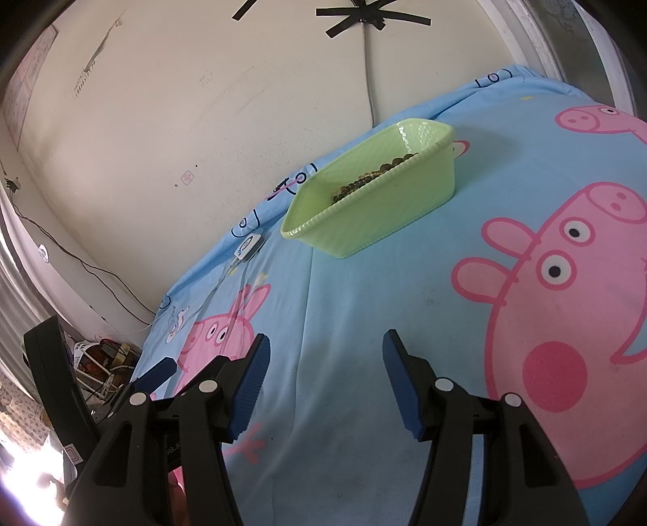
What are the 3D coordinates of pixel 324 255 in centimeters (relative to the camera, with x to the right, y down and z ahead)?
(-0.1, -2.3, 25.9)

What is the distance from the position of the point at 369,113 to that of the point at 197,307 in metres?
0.504

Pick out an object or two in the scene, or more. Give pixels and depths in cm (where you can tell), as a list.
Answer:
- beads (376, 174)
- basket (376, 211): 18.4 cm

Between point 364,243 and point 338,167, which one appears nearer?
point 364,243

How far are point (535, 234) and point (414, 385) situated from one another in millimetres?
119

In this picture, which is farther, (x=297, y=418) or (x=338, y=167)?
(x=338, y=167)

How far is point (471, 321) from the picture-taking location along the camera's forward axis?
0.110 metres

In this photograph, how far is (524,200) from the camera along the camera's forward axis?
12.7 centimetres

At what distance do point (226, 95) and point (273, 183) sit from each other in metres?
0.216

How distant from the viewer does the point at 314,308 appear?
20.5 centimetres

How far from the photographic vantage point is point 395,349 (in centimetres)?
9.9

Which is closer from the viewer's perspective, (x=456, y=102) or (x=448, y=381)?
(x=448, y=381)

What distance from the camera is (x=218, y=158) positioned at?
442mm

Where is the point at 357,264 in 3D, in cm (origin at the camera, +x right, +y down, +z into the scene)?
(2.7, -1.0, 20.9)

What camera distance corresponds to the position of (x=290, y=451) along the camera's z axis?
0.122 m

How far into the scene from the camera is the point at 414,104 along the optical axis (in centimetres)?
35.7

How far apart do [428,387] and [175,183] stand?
0.609 meters

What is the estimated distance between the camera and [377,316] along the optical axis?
0.516 feet
